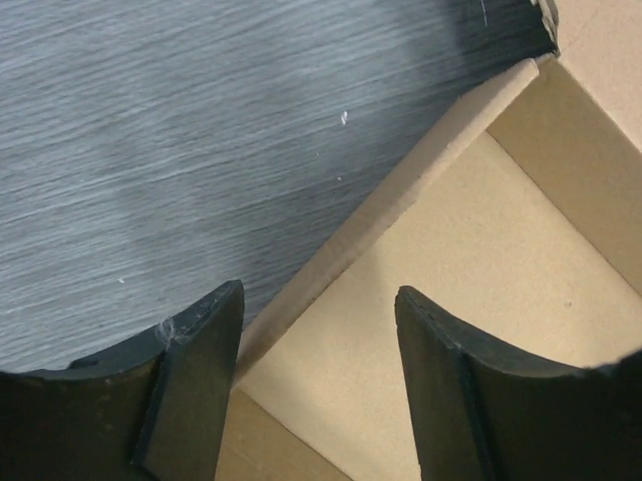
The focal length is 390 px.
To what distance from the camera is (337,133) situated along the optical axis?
18.5 cm

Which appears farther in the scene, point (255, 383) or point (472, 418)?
point (255, 383)

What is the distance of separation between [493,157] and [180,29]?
0.15 metres

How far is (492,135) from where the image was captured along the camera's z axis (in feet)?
0.61

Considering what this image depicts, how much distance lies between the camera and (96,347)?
0.629 feet

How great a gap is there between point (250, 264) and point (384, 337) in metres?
0.08

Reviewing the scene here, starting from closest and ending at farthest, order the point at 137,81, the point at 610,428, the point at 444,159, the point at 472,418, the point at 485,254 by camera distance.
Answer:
the point at 610,428, the point at 472,418, the point at 444,159, the point at 137,81, the point at 485,254

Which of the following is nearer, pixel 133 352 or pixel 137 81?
pixel 133 352

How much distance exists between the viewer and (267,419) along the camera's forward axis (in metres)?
0.20

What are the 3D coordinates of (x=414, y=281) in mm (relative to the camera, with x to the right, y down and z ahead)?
(47, 19, 198)

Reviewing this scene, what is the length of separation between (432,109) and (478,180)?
0.04 metres

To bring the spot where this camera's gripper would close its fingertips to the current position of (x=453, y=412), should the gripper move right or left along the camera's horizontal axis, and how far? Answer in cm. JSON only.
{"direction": "right", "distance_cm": 3.1}

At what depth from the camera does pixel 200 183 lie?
0.603ft

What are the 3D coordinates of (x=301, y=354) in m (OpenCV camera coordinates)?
(-0.010, 0.057, 0.199)

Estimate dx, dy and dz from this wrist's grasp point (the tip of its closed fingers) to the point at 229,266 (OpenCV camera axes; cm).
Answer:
(-4.3, -0.5, 4.1)

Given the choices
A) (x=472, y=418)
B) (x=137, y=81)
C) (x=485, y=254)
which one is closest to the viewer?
(x=472, y=418)

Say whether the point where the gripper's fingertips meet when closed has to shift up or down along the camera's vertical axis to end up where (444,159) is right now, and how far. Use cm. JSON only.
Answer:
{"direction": "up", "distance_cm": 4.3}

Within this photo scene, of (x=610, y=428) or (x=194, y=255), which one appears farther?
(x=194, y=255)

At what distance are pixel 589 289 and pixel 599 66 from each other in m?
0.12

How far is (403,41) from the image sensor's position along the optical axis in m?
0.18

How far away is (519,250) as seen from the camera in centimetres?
19.7

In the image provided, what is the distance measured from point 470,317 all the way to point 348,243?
0.10m

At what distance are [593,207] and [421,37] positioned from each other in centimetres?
11.0

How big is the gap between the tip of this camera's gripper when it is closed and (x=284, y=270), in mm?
46

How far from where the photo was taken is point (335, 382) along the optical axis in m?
0.20

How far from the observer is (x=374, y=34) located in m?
0.18

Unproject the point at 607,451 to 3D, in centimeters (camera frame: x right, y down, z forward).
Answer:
(3.2, 2.4, 4.4)
